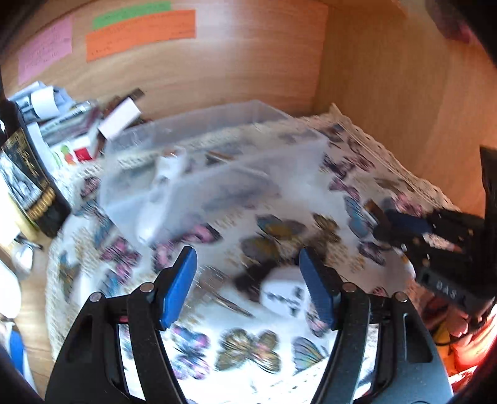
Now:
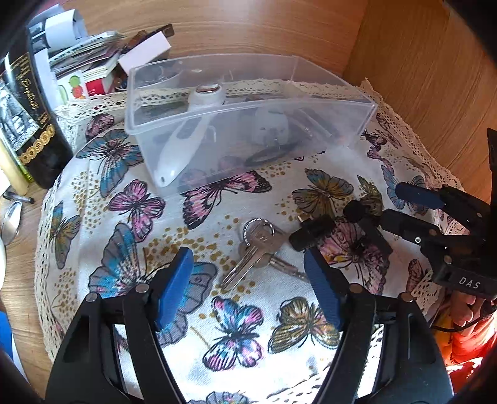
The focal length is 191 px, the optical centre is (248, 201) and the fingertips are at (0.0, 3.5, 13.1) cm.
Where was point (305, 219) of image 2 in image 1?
[249, 264]
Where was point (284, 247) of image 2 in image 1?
[228, 289]
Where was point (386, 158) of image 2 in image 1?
[353, 185]
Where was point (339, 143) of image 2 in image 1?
[295, 183]
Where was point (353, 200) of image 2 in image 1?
[305, 240]
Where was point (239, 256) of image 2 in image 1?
[192, 296]
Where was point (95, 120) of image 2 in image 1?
[86, 182]
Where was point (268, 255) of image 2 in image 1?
[215, 295]
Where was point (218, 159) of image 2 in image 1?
[180, 217]
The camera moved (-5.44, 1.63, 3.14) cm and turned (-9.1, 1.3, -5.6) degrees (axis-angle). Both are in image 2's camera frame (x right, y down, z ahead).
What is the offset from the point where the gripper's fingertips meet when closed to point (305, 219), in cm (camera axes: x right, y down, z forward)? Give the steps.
In image 1: (249, 264)
Lens distortion: small
Corrected for the turn = (249, 264) rotated by (9.1, -1.3, 5.6) degrees = (240, 231)
Parallax in x = 240 - 305 = -65 px
Pixels from centre = 240 - 248 = -8 px
Depth = (focal length * move right - pixels from centre * move ahead) / parallax = (191 * (-5.44) - (-8) * 3.14) / (-65) = (-1039.04 - (-25.12)) / (-65) = -1013.92 / (-65) = 15.6 cm
Right of the camera ≈ 4.7 cm
Down from the camera ≈ 1.6 cm
Offset = (right, down, depth) - fingertips = (4.7, 1.6, 15.6) - (0.0, 3.5, 13.1) = (4.7, -1.9, 2.5) cm
Would the fingertips close on that exact spot? no
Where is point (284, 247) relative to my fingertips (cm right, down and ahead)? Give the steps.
In image 1: (228, 289)
Lens distortion: small
Corrected for the turn = (228, 289) rotated by (9.1, -1.3, 5.6) degrees = (218, 252)
Parallax in x = 218 - 284 = -66 px
Pixels from centre = 218 - 248 = -30 px
Depth = (focal length * move right - pixels from centre * move ahead) / parallax = (191 * (-5.44) - (-30) * 3.14) / (-66) = (-1039.04 - (-94.2)) / (-66) = -944.84 / (-66) = 14.3 cm
Right of the camera ≈ 2.8 cm
Down from the camera ≈ 3.6 cm
Offset = (right, down, depth) - fingertips = (2.8, 3.6, 14.3) - (0.0, 3.5, 13.1) = (2.8, 0.1, 1.2) cm
Would the fingertips close on that exact spot? maybe
